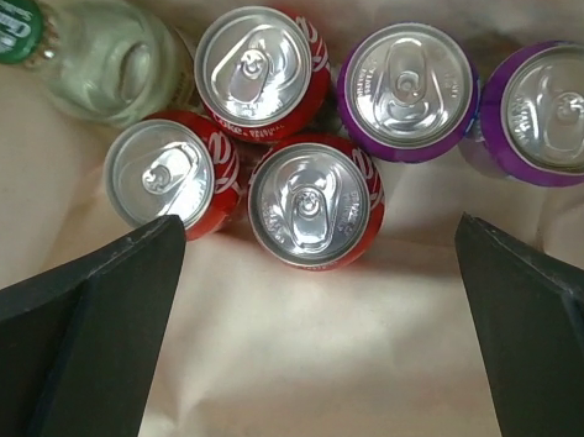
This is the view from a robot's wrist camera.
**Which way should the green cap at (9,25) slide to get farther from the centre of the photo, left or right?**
left

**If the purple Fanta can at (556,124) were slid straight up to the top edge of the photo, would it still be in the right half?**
yes

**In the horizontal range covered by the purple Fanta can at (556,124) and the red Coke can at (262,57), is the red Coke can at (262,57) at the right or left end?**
left

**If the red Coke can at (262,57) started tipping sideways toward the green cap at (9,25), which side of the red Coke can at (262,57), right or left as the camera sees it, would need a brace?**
left

